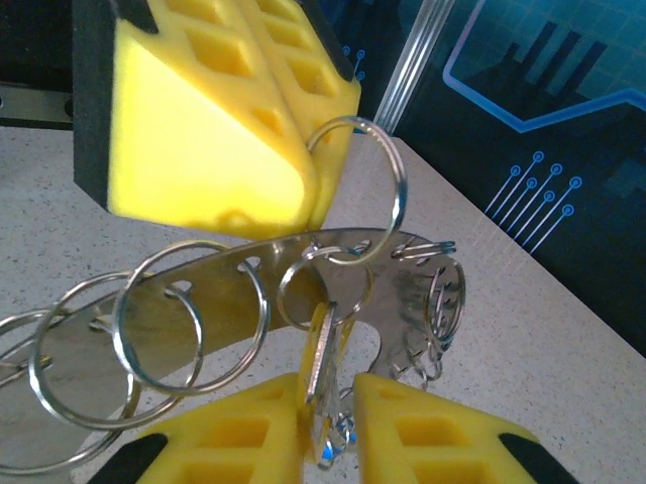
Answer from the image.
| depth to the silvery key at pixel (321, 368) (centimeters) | 7.1 |
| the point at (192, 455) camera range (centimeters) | 5.8 |
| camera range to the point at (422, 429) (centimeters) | 7.1 |
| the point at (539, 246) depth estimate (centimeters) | 65.0 |
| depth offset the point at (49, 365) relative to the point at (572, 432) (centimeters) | -30.6 |
